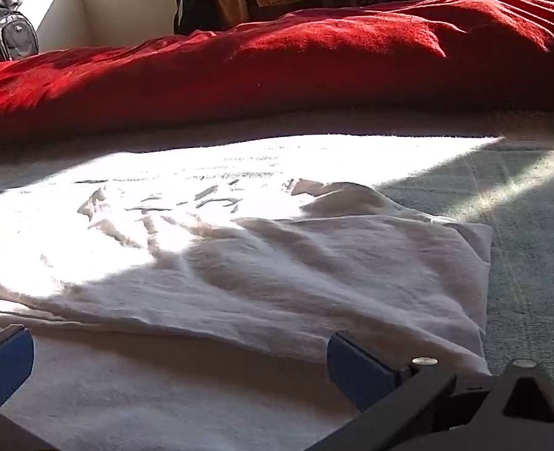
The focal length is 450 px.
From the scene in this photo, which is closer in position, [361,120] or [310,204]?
[310,204]

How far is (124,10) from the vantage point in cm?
232.8

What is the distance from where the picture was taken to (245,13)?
165.9 cm

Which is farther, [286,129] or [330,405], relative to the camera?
[286,129]

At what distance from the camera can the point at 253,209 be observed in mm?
358

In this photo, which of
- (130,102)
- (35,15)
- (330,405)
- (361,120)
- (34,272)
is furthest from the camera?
(35,15)

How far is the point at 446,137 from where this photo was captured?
0.482 m

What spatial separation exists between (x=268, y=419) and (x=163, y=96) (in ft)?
1.816

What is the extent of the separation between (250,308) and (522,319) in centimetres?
15.6

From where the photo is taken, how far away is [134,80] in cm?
65.8

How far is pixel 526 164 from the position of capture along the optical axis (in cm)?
40.3

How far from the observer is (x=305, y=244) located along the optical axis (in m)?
0.301

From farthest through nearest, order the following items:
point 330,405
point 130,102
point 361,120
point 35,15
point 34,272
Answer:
point 35,15 > point 130,102 > point 361,120 > point 34,272 > point 330,405

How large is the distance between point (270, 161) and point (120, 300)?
252 millimetres

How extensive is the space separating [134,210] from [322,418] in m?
0.278

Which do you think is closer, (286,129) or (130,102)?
(286,129)

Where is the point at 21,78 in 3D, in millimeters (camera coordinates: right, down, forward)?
(-588, -354, 916)

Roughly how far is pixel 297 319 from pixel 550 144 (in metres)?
0.387

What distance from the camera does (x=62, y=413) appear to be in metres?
0.190

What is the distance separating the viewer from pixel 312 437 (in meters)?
0.176

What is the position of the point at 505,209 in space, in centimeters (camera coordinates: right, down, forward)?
(18.6, -1.3, 33.6)

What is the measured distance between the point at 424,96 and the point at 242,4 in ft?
4.328

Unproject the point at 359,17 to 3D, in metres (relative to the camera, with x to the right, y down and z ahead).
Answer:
(0.142, -0.323, 0.666)
